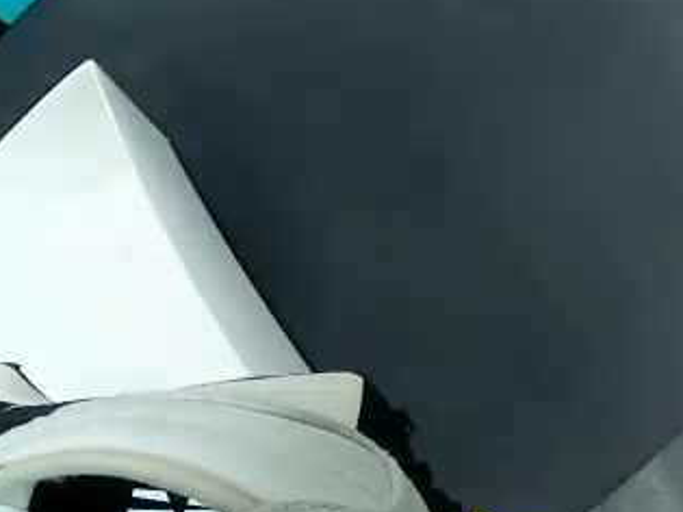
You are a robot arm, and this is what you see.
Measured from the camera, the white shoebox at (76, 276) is 9.0 inches away.
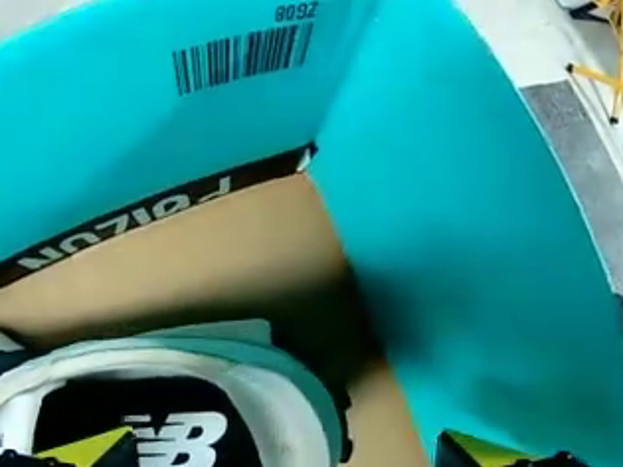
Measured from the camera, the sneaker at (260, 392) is 3.8 inches away.
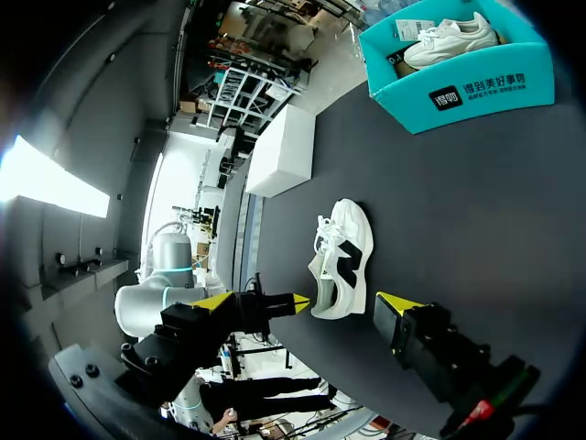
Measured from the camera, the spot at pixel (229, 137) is 128.2 inches away.
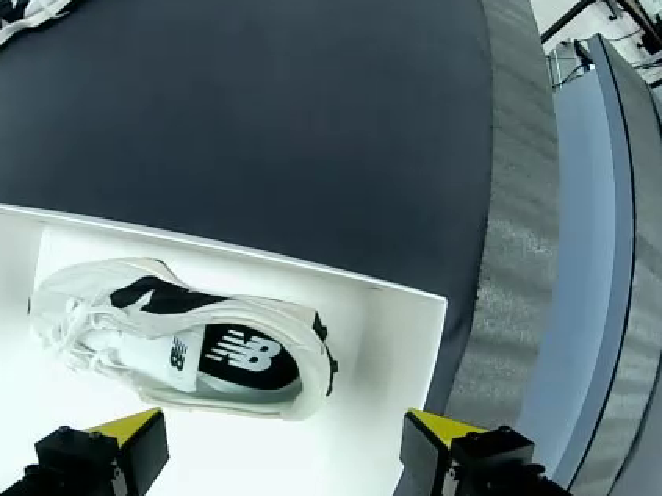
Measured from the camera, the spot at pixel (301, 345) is 8.0 inches away.
